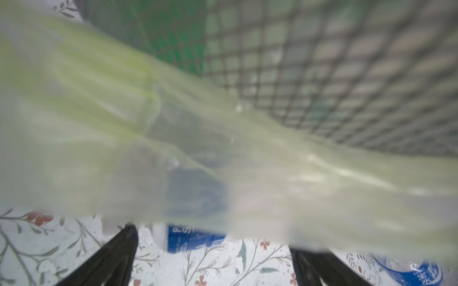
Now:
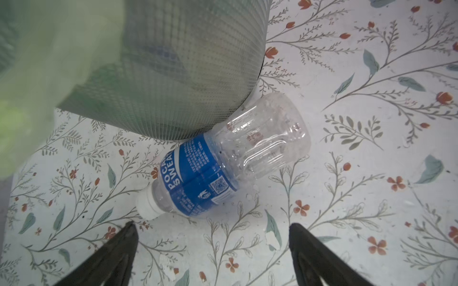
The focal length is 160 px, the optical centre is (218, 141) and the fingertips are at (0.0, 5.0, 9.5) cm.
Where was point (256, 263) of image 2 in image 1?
[221, 283]
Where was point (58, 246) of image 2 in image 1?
out of view
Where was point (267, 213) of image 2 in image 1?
[243, 241]
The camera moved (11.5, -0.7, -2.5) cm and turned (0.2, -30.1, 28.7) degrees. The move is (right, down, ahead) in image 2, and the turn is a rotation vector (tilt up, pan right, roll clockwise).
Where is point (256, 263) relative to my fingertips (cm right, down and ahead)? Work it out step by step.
Same point in image 1: (221, 283)
Lens distortion: small
With the camera's turn undone = (221, 283) rotated by (-0.2, 30.1, -28.7) degrees = (412, 281)
Parallax in x = 412 - 256 = 156 px
Pixels from centre = 412 - 218 = 194 px
Depth = (focal length * move right - pixels from centre * move ahead) / parallax = (160 * 11.5 - 194 * (-2.5)) / 156 = (1840 - (-485)) / 156 = 2325 / 156 = 14.9 cm
Right of the camera ≈ 3.6 cm
Down from the camera ≈ 10.7 cm
Offset = (right, down, depth) - fingertips = (3.6, 10.7, 14.9) - (0.0, 5.0, 9.5) = (3.6, 5.7, 5.4) cm
If I closed now, would that point be between the fingertips? no
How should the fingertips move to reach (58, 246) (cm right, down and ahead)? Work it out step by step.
Same point in image 1: out of view, so can't triangulate
Depth ≈ 21.7 cm
Right of the camera ≈ -21.7 cm
Down from the camera ≈ 13.4 cm
Offset = (right, down, depth) - fingertips = (-21.7, 13.4, 21.7) - (0.0, 5.0, 9.5) = (-21.7, 8.4, 12.2) cm
If I closed now, would that point be between the fingertips? no
